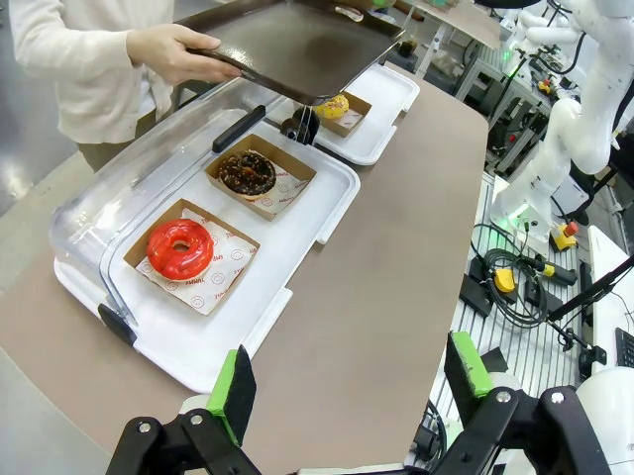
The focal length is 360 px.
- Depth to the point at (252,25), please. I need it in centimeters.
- about 51.3 centimeters
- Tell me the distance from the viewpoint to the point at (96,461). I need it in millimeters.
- about 754 millimeters
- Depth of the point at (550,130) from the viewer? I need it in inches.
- about 32.3 inches
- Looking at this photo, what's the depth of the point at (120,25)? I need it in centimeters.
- about 45.1 centimeters
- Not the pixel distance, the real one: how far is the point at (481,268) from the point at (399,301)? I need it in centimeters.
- about 38.6 centimeters
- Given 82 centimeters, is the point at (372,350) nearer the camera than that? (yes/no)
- yes
